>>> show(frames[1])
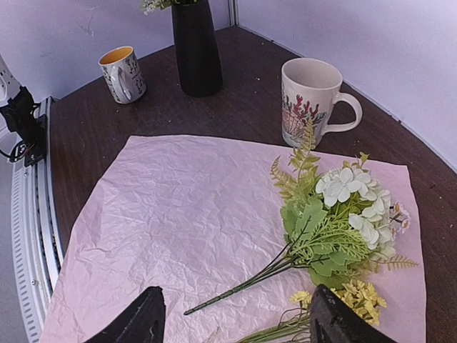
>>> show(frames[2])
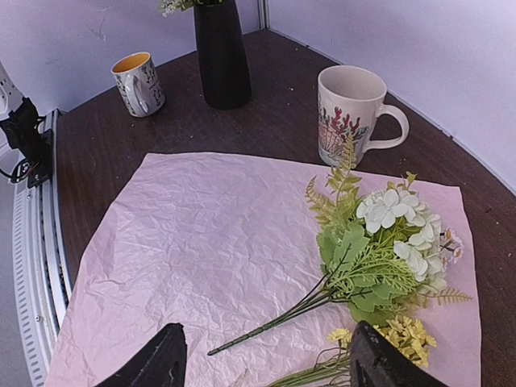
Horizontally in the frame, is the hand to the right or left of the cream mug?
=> Left
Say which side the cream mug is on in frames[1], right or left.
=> Right
